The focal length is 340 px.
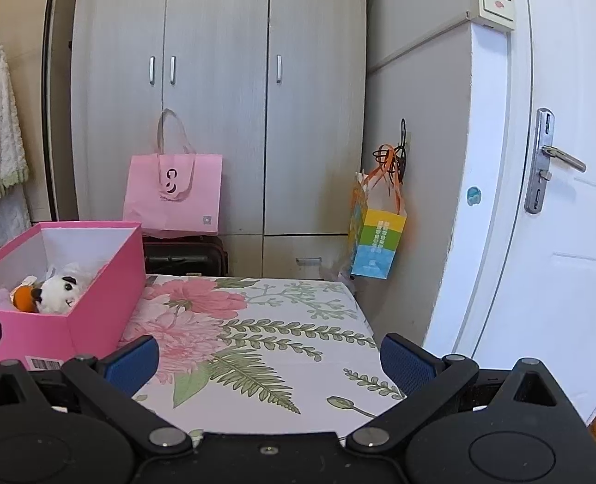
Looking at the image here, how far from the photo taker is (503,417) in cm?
5.4

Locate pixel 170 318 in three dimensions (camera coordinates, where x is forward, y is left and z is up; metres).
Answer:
(0.460, 0.182, -0.109)

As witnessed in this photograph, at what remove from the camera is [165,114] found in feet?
3.451

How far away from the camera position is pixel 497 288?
67.3 centimetres

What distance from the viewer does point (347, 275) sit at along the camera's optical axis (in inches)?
50.36

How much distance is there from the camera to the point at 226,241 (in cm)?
124.7

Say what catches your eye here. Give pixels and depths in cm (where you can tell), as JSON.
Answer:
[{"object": "white door", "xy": [574, 218]}, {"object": "box", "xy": [88, 310], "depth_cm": 30.2}, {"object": "colourful bag", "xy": [377, 236], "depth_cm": 85.4}, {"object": "panda plush", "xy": [58, 294], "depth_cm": 33.6}]

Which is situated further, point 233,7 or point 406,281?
point 233,7

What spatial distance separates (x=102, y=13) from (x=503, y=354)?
1629mm

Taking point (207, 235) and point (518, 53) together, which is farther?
point (207, 235)

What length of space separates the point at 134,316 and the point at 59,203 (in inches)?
42.67

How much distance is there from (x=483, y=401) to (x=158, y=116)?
1199 mm

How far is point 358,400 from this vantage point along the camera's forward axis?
0.344 meters

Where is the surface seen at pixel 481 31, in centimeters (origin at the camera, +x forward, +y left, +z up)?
(50.0, -36.0, 40.4)

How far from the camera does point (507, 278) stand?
66.5 cm

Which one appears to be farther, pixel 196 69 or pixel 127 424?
pixel 196 69

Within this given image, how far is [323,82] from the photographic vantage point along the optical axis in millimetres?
1111

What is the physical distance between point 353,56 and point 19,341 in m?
1.232
